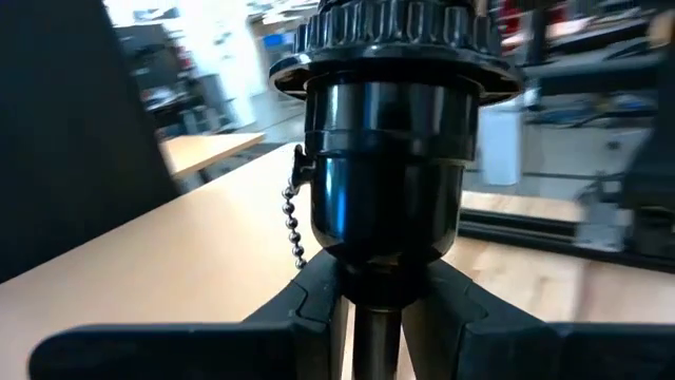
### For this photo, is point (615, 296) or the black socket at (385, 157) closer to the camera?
the black socket at (385, 157)

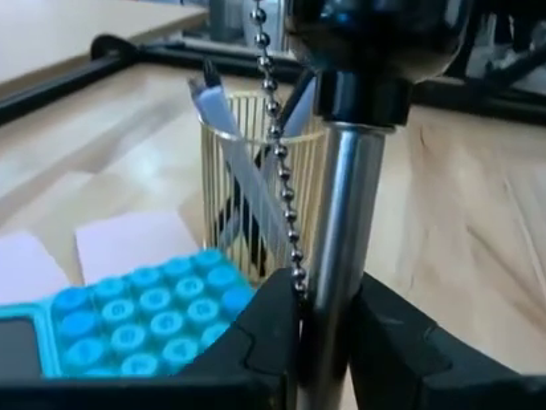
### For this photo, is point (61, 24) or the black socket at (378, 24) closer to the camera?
the black socket at (378, 24)

